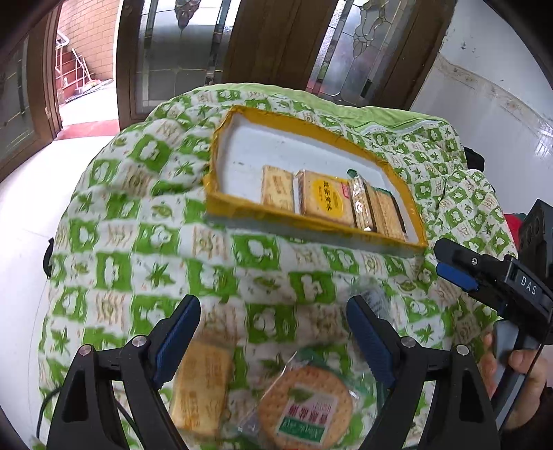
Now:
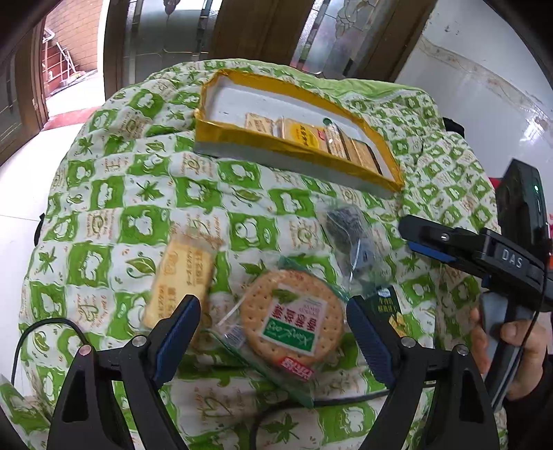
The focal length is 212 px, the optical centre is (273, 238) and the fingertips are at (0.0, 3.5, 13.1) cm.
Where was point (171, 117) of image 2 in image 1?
[180, 171]
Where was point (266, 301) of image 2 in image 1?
[283, 400]
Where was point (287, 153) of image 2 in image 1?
[308, 229]
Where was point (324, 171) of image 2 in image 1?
[347, 241]
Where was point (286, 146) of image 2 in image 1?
[308, 224]
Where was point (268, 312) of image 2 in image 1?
[284, 410]
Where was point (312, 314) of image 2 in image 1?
[324, 410]
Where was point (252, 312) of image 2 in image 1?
[269, 411]
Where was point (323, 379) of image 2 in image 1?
out of view
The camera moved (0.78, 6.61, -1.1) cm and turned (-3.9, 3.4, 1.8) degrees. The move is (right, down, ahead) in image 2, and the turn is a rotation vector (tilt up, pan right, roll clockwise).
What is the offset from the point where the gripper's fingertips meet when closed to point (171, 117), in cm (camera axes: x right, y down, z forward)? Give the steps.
In image 1: (180, 171)
Lens distortion: too large to triangulate
Depth by eye ≈ 21.2 cm
Right of the camera ≈ -12.7 cm
Down from the camera ≈ -15.2 cm
Offset = (right, down, depth) - fingertips = (-12.7, -15.2, 21.2) - (0.0, 3.5, 13.1) = (-12.7, -18.7, 8.1) cm
Is that point where the fingertips would close? no
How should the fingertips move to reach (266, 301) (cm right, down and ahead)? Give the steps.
In image 1: (283, 400)
Lens distortion: too large to triangulate
Depth by eye ≈ 13.9 cm
Right of the camera = (x - centre x) * depth / focal length = (266 - 273) * 13.9 / 212 = -0.5 cm
Down from the camera = (y - centre y) * depth / focal length = (301 - 238) * 13.9 / 212 = 4.1 cm
Offset = (right, down, depth) - fingertips = (-0.5, 4.1, 13.9) - (0.0, 3.5, 13.1) = (-0.5, 0.6, 0.8) cm
Is that point where the fingertips would close? maybe
